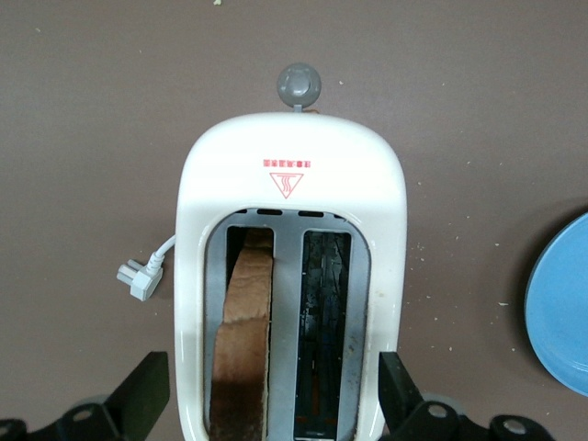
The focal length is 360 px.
- Which horizontal direction in the frame leads the grey knob to the blue plate at (556, 302)?
A) left
B) right
- B
- Which way does the grey knob have to go in the picture to reach the blue plate at (556, 302)? Up or down?
A) down
B) up
- A
- does moving the grey knob to the blue plate at (556, 302) mean bringing it closer to the camera or farther from the camera?
A) farther
B) closer
- A
